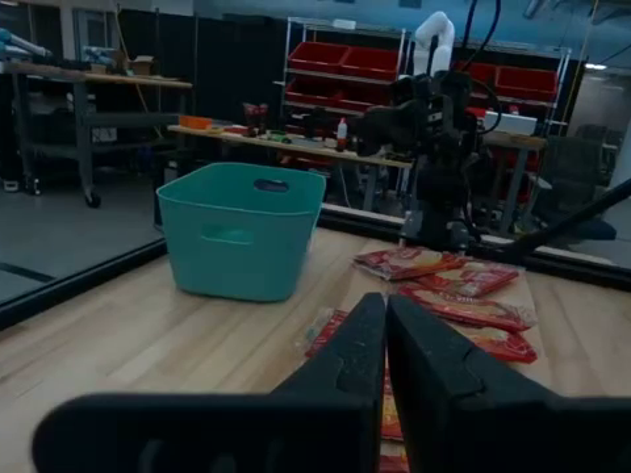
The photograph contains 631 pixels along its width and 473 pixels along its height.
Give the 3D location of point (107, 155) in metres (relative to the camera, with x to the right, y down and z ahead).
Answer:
(-1.818, -0.710, 3.890)

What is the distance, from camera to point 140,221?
3274 millimetres

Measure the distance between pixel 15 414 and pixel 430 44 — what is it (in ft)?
8.708

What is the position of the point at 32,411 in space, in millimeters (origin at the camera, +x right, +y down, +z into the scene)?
(-203, 126, 320)

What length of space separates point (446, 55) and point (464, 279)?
218.3 centimetres

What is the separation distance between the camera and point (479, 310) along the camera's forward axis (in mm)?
531

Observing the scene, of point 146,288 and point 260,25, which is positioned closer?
point 146,288

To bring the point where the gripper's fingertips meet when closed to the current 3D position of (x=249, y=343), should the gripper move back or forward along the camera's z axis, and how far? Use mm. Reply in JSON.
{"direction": "forward", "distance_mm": 323}

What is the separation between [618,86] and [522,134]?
2848 mm

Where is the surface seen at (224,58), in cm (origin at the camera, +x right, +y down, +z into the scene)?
(-89.3, -176.2, 429.9)

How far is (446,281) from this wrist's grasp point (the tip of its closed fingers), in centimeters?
52.6

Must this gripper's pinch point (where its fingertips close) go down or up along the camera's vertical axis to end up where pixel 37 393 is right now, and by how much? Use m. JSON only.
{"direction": "down", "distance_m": 0.099}

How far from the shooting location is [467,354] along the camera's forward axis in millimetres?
69

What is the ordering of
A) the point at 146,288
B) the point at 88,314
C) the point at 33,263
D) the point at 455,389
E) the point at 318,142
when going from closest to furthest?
the point at 455,389, the point at 88,314, the point at 146,288, the point at 33,263, the point at 318,142

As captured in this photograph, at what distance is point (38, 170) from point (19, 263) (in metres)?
1.563

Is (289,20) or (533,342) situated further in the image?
(289,20)

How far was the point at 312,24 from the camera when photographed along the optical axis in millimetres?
4321

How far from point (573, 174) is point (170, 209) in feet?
11.296

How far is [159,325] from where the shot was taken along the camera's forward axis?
0.447 meters

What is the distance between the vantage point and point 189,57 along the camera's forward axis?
4385mm

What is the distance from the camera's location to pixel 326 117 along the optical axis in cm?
345.9

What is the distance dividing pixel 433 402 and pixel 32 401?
362mm

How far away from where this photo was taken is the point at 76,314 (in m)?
0.447

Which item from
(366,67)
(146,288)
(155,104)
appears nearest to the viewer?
(146,288)

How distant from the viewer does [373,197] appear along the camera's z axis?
3.376 m

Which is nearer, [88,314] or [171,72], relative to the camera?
[88,314]

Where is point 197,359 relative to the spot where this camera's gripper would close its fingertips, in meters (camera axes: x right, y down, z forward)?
(-0.126, 0.092, 0.289)
